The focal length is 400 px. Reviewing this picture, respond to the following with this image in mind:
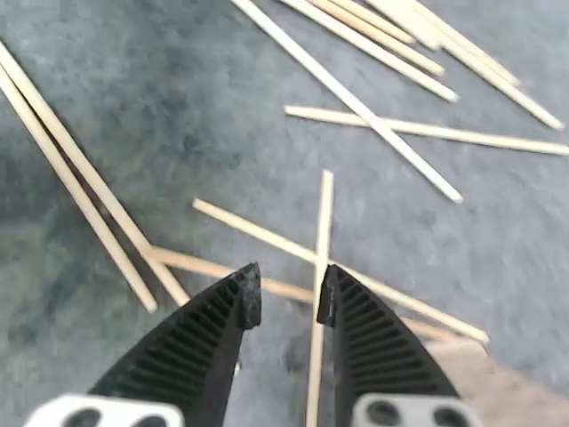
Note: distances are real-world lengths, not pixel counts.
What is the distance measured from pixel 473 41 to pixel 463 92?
0.107 feet

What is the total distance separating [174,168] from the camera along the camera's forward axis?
20.0 cm

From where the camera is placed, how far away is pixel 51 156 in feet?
0.60

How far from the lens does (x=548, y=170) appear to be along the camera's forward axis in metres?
0.27

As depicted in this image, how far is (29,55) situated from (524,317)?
1.039 ft

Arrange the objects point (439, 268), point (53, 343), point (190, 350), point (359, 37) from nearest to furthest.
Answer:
point (190, 350) → point (53, 343) → point (359, 37) → point (439, 268)

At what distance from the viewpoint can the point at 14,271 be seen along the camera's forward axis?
0.18m

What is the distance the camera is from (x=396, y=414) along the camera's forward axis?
74 mm

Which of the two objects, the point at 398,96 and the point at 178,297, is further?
the point at 398,96

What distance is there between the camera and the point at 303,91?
218mm

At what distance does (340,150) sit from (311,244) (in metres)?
0.06

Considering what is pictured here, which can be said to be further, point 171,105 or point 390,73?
point 390,73

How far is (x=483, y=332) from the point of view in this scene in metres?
0.26

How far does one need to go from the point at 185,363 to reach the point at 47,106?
15.4cm

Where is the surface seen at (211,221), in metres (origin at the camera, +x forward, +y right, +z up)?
(0.206, -0.042, -0.004)

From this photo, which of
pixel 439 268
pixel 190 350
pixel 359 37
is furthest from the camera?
pixel 439 268

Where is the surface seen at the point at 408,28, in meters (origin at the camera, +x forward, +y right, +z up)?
(0.233, 0.067, 0.108)

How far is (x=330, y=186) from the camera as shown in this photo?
22.4 cm

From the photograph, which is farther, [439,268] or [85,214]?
[439,268]

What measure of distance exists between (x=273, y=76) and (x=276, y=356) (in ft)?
0.49

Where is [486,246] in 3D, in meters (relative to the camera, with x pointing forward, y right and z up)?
(0.254, 0.122, -0.021)

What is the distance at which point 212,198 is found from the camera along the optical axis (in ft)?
0.68

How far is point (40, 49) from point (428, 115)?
0.673ft
